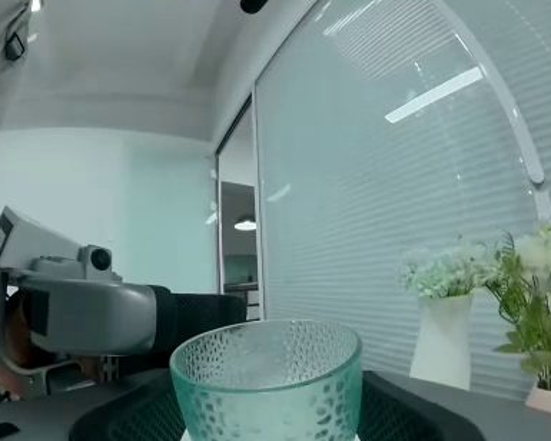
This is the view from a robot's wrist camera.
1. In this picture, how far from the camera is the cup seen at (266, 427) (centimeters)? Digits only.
4.5
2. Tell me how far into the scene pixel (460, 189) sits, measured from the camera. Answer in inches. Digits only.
16.7
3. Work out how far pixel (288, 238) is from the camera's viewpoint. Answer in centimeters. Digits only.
100.1
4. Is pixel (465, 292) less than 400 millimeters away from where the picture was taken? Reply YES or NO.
YES
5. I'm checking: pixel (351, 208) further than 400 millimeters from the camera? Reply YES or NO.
YES
